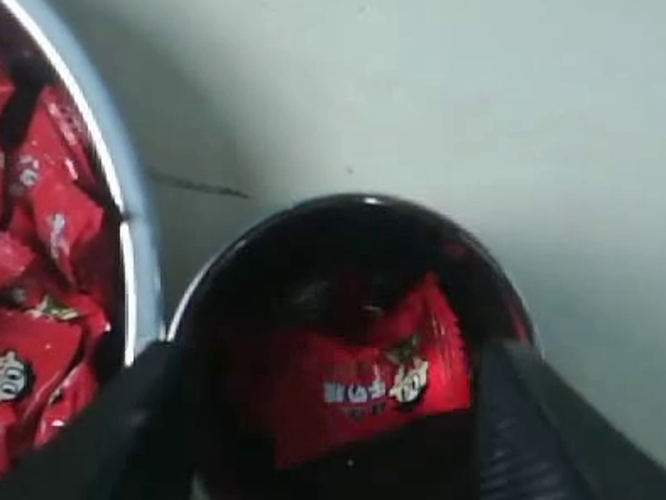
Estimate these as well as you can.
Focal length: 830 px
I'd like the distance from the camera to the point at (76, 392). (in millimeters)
196 mm.
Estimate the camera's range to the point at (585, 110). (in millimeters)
227 mm.
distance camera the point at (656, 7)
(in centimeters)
22.8 cm.
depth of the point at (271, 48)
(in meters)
0.229 m.
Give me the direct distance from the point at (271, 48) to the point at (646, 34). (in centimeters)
10.5 cm.
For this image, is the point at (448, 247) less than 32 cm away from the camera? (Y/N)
Y.
